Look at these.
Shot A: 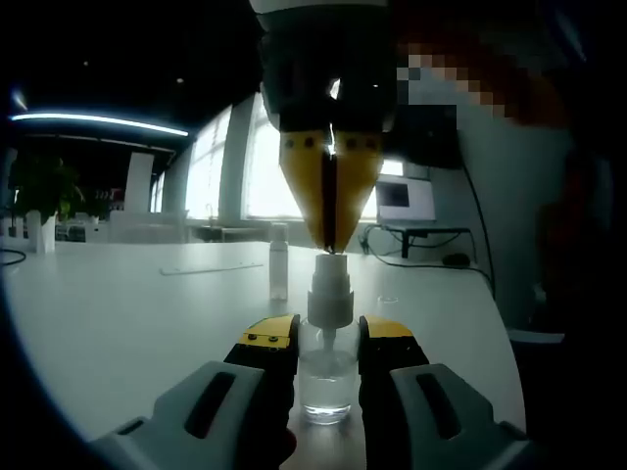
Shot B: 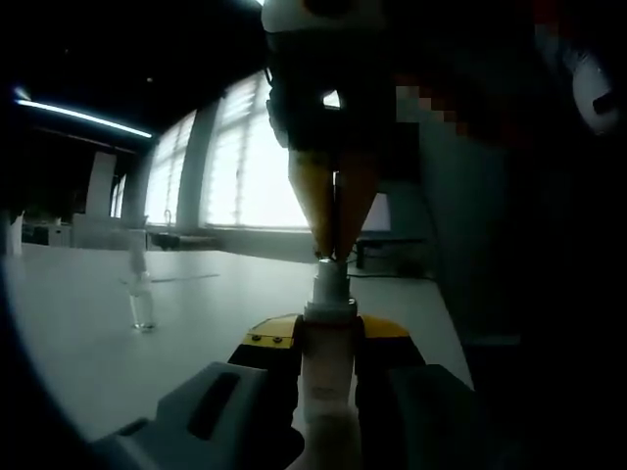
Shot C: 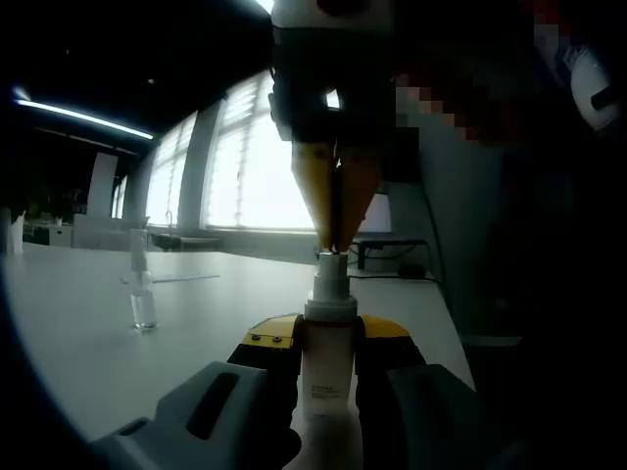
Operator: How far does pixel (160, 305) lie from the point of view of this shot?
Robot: 26.1 centimetres
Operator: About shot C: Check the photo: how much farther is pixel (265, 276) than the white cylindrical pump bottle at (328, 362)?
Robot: 53.6 centimetres
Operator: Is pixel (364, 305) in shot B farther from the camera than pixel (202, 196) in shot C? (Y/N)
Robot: N
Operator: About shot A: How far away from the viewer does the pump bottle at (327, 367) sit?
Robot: 8.2 centimetres
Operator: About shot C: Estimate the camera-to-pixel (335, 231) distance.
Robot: 10.4 centimetres
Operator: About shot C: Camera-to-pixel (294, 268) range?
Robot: 80.1 centimetres
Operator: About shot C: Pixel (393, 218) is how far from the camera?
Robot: 98.6 centimetres
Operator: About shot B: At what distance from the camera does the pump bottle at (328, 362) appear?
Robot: 9.3 centimetres
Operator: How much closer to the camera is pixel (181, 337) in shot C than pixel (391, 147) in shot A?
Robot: 69.5 centimetres
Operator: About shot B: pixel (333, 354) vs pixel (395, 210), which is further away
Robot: Pixel (395, 210)
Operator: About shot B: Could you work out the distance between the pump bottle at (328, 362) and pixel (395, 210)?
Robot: 113.1 centimetres
